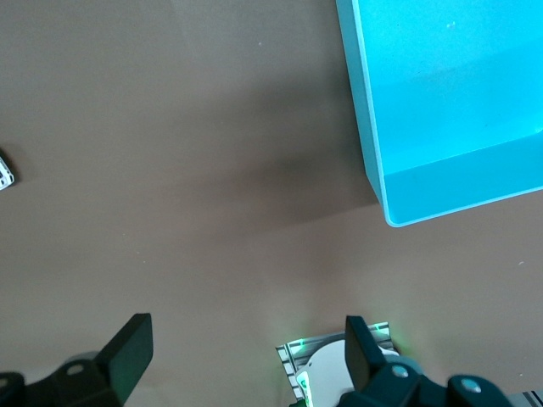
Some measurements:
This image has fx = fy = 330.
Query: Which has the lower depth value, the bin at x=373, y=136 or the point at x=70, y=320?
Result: It looks like the bin at x=373, y=136 is nearer.
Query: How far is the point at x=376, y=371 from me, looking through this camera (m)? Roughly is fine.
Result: It's about 0.11 m away.
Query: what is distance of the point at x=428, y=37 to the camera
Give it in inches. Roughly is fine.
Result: Roughly 14 in from the viewpoint.
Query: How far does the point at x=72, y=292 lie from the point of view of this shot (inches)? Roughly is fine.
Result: Roughly 19 in.
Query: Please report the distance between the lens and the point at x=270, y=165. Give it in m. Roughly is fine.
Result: Close to 0.41 m.
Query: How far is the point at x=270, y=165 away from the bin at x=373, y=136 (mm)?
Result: The distance is about 148 mm.
